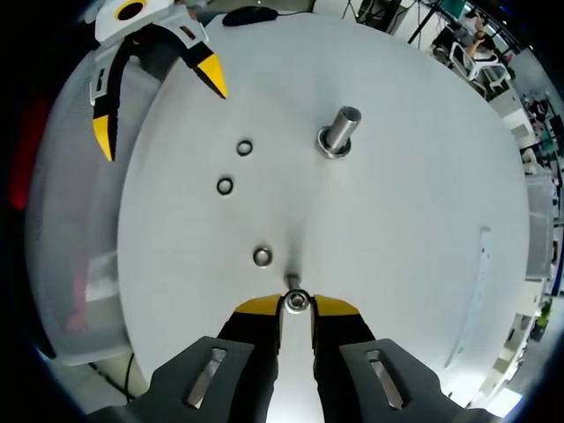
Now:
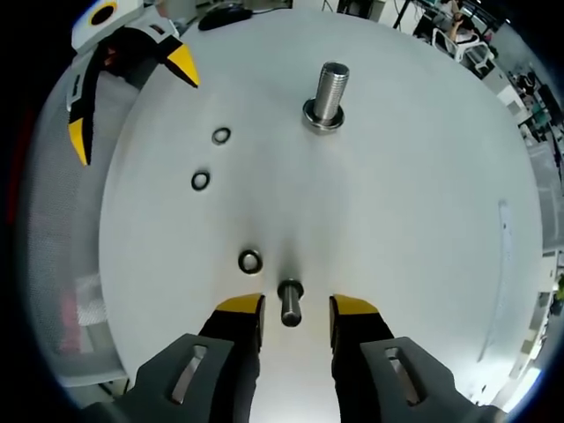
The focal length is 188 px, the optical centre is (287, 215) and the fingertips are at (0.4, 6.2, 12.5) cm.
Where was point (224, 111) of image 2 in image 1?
[247, 123]
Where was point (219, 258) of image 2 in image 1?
[236, 253]
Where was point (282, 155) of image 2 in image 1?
[295, 174]
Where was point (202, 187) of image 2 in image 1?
[226, 192]
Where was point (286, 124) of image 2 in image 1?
[301, 146]
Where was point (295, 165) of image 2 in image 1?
[306, 184]
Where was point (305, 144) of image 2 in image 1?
[315, 166]
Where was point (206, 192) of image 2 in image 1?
[229, 197]
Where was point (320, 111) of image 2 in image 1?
[331, 141]
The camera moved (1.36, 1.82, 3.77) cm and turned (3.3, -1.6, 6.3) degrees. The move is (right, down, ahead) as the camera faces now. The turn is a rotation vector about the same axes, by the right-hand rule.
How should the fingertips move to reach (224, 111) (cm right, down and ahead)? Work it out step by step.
Same point in image 1: (247, 123)
Lens distortion: too large to triangulate
Estimated depth ≈ 16.2 cm
Right of the camera ≈ -6.4 cm
Down from the camera ≈ -10.6 cm
Offset = (right, down, depth) - fingertips = (-6.4, -10.6, 16.2) - (0.4, 6.2, 12.5) = (-6.8, -16.8, 3.7) cm
If I closed now, would that point be between the fingertips? no
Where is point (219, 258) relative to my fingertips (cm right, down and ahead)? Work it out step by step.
Same point in image 1: (236, 253)
Lens distortion: too large to triangulate
Estimated depth ≈ 13.9 cm
Right of the camera ≈ -5.4 cm
Down from the camera ≈ 3.4 cm
Offset = (right, down, depth) - fingertips = (-5.4, 3.4, 13.9) - (0.4, 6.2, 12.5) = (-5.8, -2.8, 1.4) cm
If I closed now, would that point be between the fingertips? no
